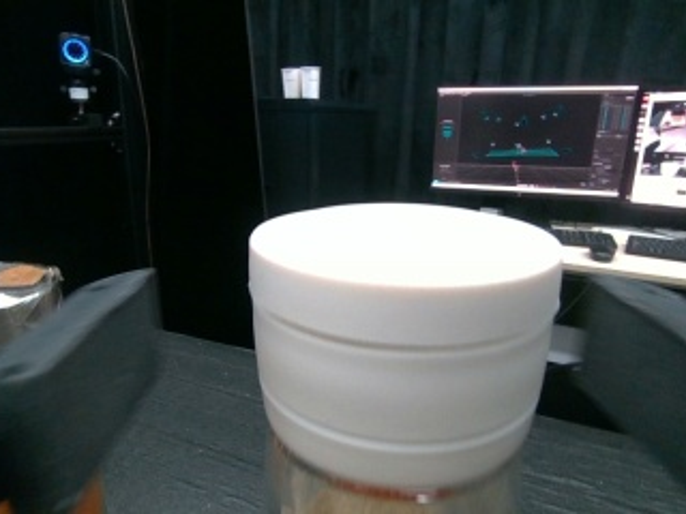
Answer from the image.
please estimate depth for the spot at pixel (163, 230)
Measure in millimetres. 1309mm.
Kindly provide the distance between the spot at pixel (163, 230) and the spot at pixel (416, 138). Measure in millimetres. 1024mm.
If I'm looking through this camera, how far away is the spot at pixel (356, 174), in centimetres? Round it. 173cm.
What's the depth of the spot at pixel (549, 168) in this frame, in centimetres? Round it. 151cm.
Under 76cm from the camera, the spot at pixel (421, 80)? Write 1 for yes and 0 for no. 0
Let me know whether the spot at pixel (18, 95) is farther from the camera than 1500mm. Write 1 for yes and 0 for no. 0
